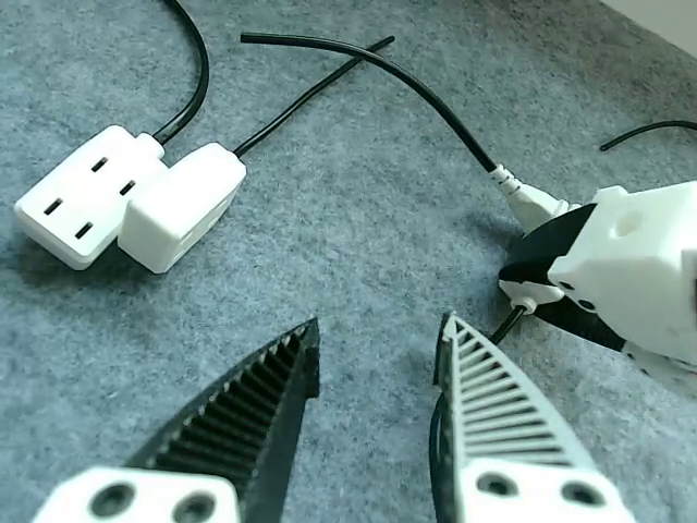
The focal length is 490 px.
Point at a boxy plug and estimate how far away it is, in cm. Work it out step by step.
Location: (180, 208)
Edges: (130, 254), (231, 153)
Apparent span = sqrt((231 - 130)^2 + (254 - 153)^2) = 143 px
Actual span ≈ 5.2 cm
Depth = focal length * actual span / apparent span = 490 * 5.2 / 143 = 17.8 cm
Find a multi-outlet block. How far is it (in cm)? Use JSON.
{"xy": [76, 196], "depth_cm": 16.8}
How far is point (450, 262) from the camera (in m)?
0.23
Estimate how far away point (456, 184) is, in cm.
25.2
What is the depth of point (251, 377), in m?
0.11
